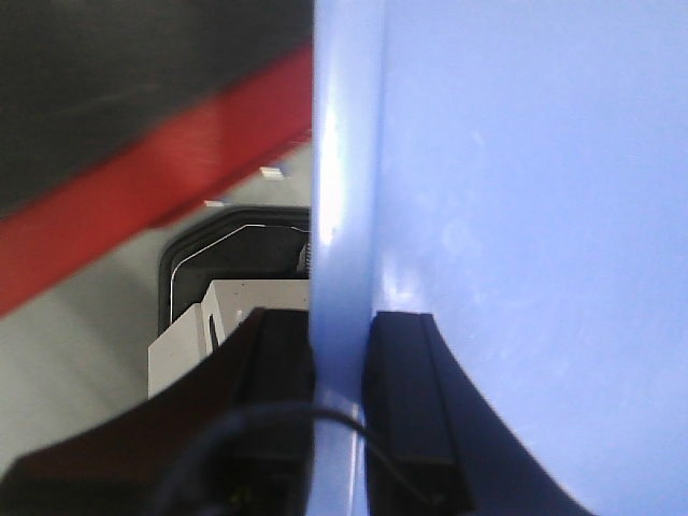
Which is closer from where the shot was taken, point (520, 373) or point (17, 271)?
point (520, 373)

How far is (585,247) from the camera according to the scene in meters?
0.155

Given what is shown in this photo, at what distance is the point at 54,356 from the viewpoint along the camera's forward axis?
920mm

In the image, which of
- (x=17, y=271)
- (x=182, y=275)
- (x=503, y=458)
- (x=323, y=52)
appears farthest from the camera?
(x=182, y=275)

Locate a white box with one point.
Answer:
(199,334)

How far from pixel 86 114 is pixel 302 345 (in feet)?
0.606

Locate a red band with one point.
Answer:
(162, 173)

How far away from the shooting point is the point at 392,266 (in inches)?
5.76

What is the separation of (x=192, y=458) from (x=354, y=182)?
0.062m

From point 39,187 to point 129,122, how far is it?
49 mm

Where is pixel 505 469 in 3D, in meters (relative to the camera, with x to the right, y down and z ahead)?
(0.022, 0.030, 0.069)

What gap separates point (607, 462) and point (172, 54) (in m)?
0.236

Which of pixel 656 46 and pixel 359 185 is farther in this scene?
pixel 656 46

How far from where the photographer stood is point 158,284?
905mm

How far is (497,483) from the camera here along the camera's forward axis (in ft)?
0.215

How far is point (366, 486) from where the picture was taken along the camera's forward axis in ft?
0.339

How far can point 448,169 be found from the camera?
0.469ft

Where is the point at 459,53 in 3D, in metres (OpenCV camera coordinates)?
(0.033, -0.046, 0.136)

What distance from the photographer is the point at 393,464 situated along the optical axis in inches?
2.83
